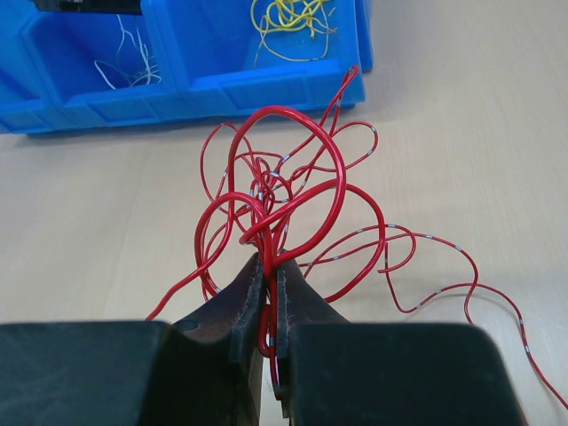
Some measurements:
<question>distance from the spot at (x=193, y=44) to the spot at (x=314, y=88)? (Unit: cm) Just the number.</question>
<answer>11.4</answer>
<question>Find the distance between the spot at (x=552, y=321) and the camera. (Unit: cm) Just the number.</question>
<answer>18.6</answer>
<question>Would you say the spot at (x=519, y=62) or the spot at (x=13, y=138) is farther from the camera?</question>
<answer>spot at (x=13, y=138)</answer>
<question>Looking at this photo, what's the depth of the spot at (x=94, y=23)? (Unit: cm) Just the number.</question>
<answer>37.4</answer>
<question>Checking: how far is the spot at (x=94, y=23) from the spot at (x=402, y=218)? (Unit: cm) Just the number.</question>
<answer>38.0</answer>
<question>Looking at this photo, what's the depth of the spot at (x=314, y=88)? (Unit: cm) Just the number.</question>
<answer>26.5</answer>
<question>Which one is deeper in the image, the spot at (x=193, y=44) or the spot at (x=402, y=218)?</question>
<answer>spot at (x=193, y=44)</answer>
